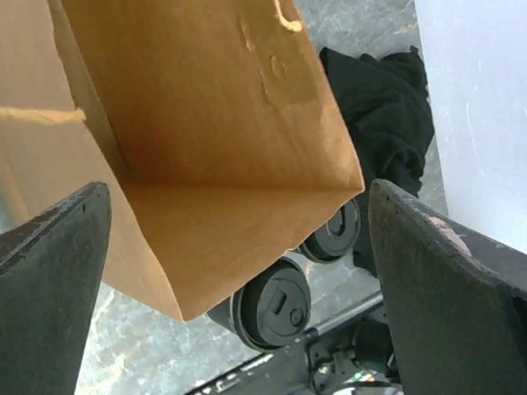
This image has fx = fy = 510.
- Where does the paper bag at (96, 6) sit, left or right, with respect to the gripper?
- My answer: left.
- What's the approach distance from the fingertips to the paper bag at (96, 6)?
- Roughly 264 mm ahead of the tips.
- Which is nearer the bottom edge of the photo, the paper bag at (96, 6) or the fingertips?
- The fingertips are nearer the bottom of the photo than the paper bag at (96, 6).
